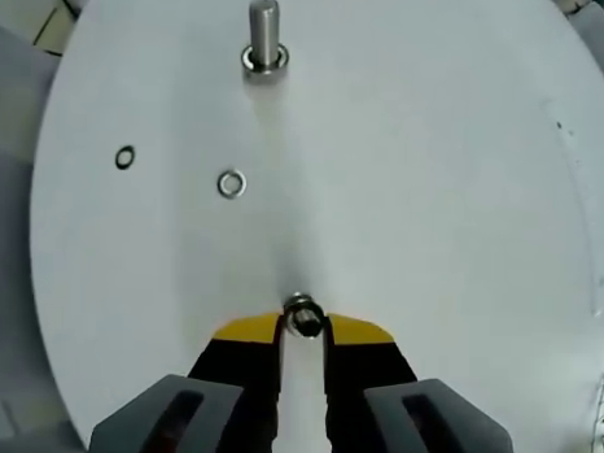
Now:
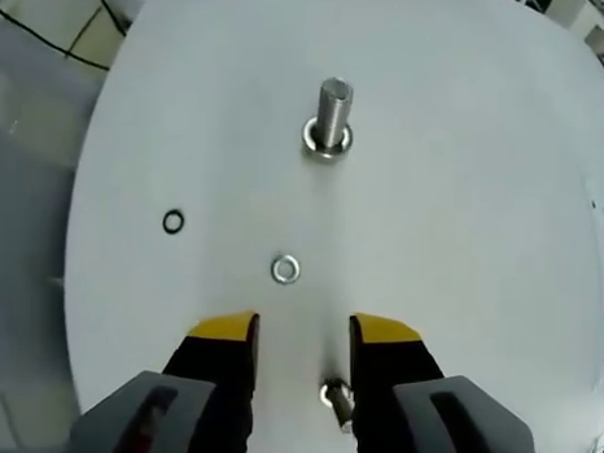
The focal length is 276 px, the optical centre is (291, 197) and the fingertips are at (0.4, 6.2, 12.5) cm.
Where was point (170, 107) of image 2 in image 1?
[121, 63]
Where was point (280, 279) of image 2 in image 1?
[226, 192]
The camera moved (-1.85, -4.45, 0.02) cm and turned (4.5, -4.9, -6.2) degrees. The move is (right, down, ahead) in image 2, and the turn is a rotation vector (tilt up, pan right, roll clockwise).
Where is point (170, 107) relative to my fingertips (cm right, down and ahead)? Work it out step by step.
Same point in image 1: (121, 63)
Lens distortion: too large to triangulate
Depth ≈ 22.2 cm
Right of the camera ≈ -10.9 cm
Down from the camera ≈ -8.1 cm
From the fingertips = (right, down, depth) − fingertips = (-10.9, -8.1, 22.2) − (0.4, 6.2, 12.5) = (-11.3, -14.3, 9.7) cm
If I closed now, would that point be between the fingertips? no
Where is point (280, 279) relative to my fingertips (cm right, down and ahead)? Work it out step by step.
Same point in image 1: (226, 192)
Lens distortion: small
Without the rotation = (226, 192) rotated by (-4.5, 4.9, 6.2) degrees = (250, 208)
Shift in y = 208 − 279 = -71 px
Pixels from centre = 208 − 197 = 11 px
Depth = (focal length × move down − pixels from centre × move ahead) / shift = (276 × (-4.45) − 11 × 0.02) / (-71) = (-1228.2 − 0.22) / (-71) = -1228.42 / (-71) = 17.3 cm
Right of the camera ≈ -0.7 cm
Down from the camera ≈ 5.3 cm
From the fingertips = (right, down, depth) − fingertips = (-0.7, 5.3, 17.3) − (0.4, 6.2, 12.5) = (-1.1, -0.9, 4.8) cm
If I closed now, would that point be between the fingertips? no
